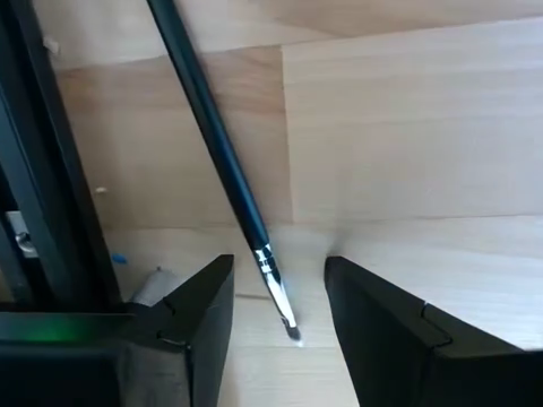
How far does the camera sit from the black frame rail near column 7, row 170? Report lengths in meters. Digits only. 0.078
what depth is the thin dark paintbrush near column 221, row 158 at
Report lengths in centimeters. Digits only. 9.0
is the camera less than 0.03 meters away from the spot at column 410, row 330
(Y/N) N
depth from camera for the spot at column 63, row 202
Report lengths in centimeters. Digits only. 9.0
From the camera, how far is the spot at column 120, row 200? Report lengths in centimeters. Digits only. 10.1
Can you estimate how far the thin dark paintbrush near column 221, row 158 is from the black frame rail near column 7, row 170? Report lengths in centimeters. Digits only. 4.9
